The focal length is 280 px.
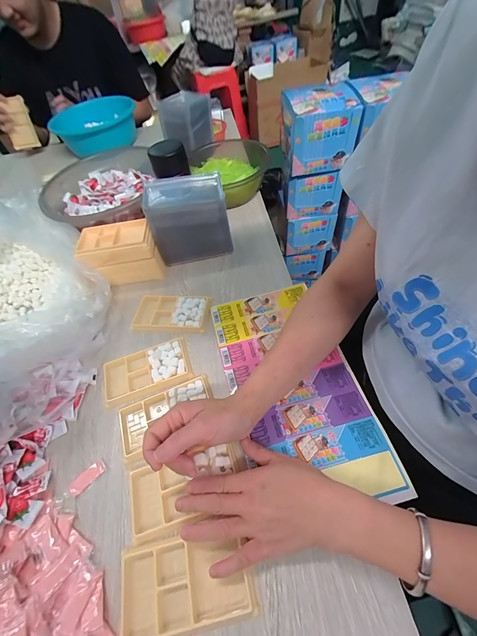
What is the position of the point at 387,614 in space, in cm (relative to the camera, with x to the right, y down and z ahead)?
(13.6, 27.1, 25.7)

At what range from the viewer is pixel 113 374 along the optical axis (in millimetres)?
453

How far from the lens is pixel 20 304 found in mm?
575

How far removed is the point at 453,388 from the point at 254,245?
1.403 feet

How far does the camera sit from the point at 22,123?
3.333ft

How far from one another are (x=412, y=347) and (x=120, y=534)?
0.381 meters

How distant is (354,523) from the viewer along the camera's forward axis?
0.250 m

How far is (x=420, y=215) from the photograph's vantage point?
231mm

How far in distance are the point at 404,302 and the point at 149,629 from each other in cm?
40.0

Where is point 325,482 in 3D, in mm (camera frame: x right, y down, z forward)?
(87, 163, 279)

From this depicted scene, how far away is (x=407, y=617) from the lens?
25.3cm

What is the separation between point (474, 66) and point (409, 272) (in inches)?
5.53

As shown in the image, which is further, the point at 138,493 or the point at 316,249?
the point at 316,249

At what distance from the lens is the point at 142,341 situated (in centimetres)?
49.1

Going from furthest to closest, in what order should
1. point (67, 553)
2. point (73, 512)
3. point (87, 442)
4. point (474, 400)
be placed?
point (87, 442), point (73, 512), point (67, 553), point (474, 400)

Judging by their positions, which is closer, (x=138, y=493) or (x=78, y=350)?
(x=138, y=493)

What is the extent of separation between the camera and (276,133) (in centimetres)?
246.4

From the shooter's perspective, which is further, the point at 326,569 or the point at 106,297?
the point at 106,297

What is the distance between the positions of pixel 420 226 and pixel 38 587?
51.2 centimetres

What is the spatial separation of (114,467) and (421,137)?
0.472 meters

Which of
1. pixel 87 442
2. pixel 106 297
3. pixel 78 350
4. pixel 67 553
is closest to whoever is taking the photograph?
pixel 67 553

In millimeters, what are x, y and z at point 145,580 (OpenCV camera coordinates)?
(-98, 278, 297)

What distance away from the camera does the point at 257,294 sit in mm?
506
